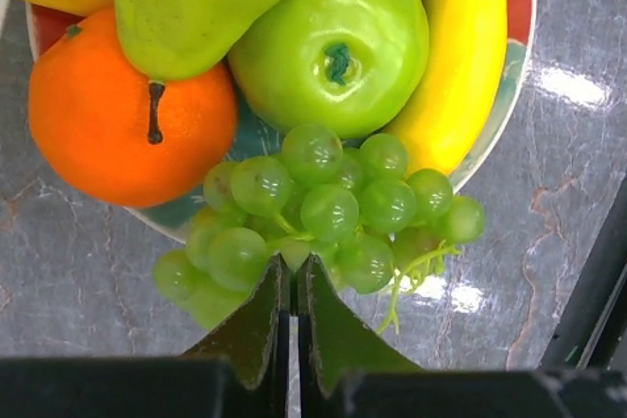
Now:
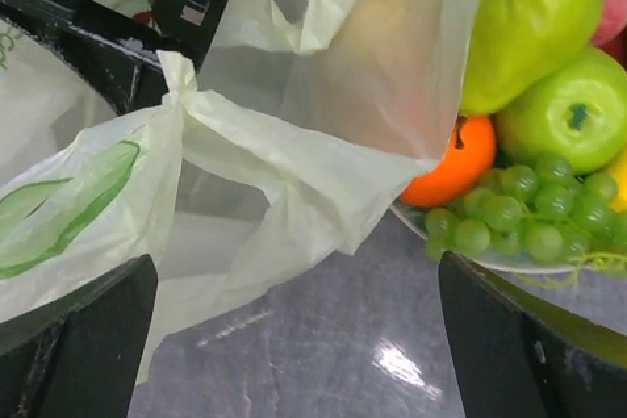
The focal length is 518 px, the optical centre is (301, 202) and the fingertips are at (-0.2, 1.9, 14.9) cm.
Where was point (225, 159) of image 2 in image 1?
out of view
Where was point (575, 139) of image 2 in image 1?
[339, 97]
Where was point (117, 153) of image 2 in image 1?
out of view
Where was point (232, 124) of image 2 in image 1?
out of view
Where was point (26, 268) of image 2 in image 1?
out of view
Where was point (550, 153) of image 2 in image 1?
[306, 123]
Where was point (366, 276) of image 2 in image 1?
[113, 282]
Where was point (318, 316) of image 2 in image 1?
[60, 340]
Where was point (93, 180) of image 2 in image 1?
out of view
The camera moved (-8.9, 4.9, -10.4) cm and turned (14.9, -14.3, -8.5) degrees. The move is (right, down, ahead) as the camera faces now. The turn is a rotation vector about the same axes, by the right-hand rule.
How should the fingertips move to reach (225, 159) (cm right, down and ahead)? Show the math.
In image 1: out of view, so can't triangulate
Depth ≈ 19.2 cm
Right of the camera = (x - centre x) · depth / focal length = (225 - 301) · 19.2 / 518 = -2.8 cm
Down from the camera = (y - centre y) · depth / focal length = (159 - 202) · 19.2 / 518 = -1.6 cm
Offset = (right, down, depth) - fingertips = (-2.8, -1.6, 19.2) - (-0.2, 1.9, 14.9) = (-2.6, -3.5, 4.3) cm
Between the fingers? no
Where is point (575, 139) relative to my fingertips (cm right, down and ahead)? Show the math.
In image 1: (339, 97)
Lens distortion: small
Without the rotation = (339, 97) rotated by (-14.9, 14.3, 8.5) degrees = (478, 248)
Disparity in y = 248 - 139 = 109 px
Pixels from centre = 248 - 202 = 46 px
Depth = (focal length · move down - pixels from centre · move ahead) / disparity = (518 · 4.9 - 46 · (-10.4)) / 109 = (2538.2 - (-478.4)) / 109 = 3016.6 / 109 = 27.7 cm
Right of the camera ≈ 14.8 cm
Down from the camera ≈ -3.4 cm
Offset = (right, down, depth) - fingertips = (14.8, -3.4, 27.7) - (-0.2, 1.9, 14.9) = (15.0, -5.3, 12.8) cm
Between the fingers? no
